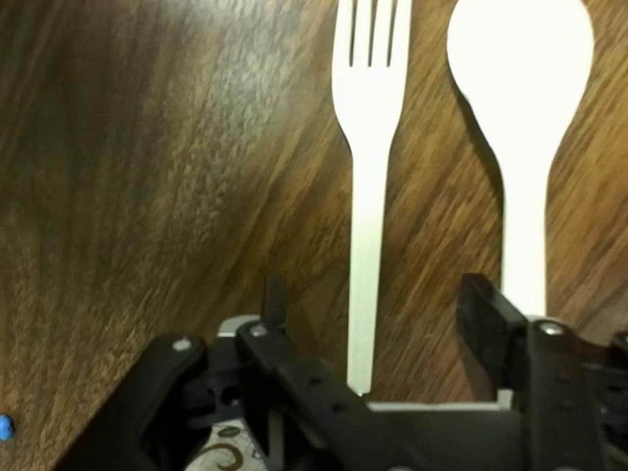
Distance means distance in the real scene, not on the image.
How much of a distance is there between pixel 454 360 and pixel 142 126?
0.144 meters

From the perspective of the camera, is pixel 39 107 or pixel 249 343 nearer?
pixel 249 343

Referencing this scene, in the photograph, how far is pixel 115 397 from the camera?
0.305 feet

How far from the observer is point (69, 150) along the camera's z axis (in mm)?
165

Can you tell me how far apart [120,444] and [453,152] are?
14.0cm

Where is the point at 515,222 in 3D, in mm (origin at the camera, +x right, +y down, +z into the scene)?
(70, -5, 170)

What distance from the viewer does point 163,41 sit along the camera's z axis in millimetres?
160

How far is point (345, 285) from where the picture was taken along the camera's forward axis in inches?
7.05

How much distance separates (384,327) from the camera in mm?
183

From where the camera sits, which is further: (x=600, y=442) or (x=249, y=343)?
(x=249, y=343)

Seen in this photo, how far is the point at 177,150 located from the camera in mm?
167

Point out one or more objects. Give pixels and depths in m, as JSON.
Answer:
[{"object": "off-white spoon", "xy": [521, 84], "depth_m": 0.162}, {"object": "off-white fork", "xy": [369, 197], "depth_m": 0.167}]

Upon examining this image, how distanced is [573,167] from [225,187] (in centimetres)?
12.5

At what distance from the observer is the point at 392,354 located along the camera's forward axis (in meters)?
0.185

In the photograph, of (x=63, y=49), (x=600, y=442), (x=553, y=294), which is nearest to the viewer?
(x=600, y=442)

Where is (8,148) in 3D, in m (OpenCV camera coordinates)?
(-0.107, -0.030, 0.163)

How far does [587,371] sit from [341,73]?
114 millimetres

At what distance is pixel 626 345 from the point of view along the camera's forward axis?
4.67 inches
